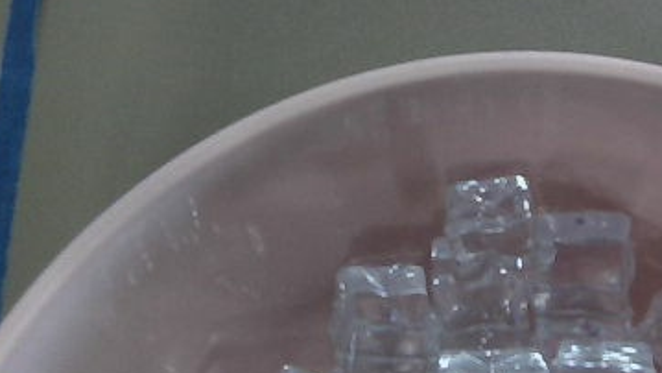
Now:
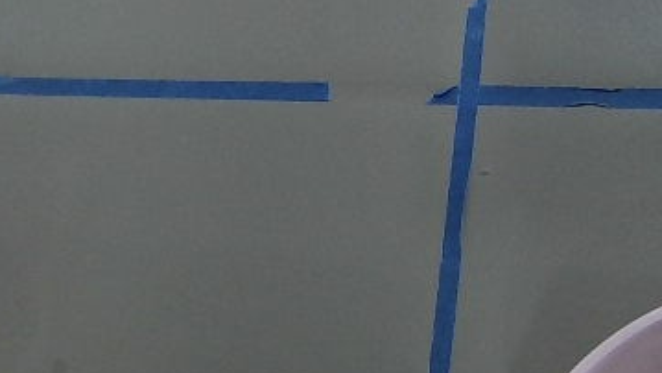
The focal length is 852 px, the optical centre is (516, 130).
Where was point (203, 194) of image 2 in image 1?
out of view
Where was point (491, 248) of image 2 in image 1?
[85, 54]
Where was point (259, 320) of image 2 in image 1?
out of view
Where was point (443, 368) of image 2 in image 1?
out of view
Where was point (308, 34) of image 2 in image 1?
out of view
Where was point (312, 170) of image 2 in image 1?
out of view
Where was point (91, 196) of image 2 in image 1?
out of view
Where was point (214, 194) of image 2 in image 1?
out of view
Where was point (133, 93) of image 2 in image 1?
out of view
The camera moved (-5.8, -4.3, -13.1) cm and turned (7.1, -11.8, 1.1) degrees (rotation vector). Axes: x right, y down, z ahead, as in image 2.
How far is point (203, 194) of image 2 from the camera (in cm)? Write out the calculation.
In image 1: out of view, so can't triangulate
Estimated depth ≈ 42.8 cm
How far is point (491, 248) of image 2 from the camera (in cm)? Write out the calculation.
In image 1: (85, 54)
Lens distortion: small
Corrected for the turn = (85, 54) rotated by (-7.1, 11.8, -1.1) degrees = (288, 168)
Shift in x = 288 - 491 = -203 px
Pixels from centre = 288 - 516 = -228 px
Depth = (focal length * move right - pixels from centre * move ahead) / shift = (852 * (-5.8) - (-228) * (-13.1)) / (-203) = (-4941.6 - 2986.8) / (-203) = -7928.4 / (-203) = 39.1 cm
